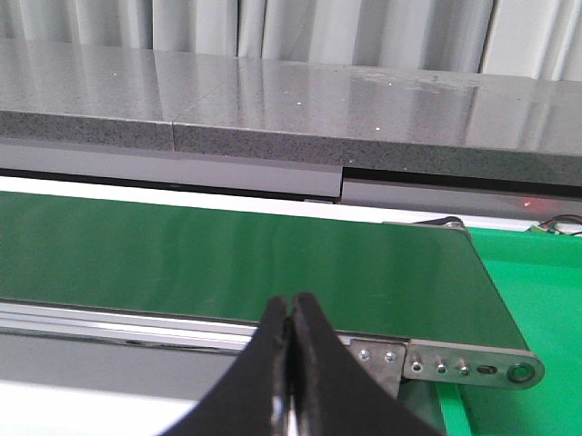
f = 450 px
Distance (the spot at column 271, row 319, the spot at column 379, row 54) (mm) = 1146
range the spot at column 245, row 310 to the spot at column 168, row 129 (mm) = 350
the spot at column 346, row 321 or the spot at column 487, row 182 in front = spot at column 346, row 321
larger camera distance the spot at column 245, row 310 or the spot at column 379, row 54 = spot at column 379, row 54
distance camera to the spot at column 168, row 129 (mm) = 573
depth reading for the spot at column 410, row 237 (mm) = 390
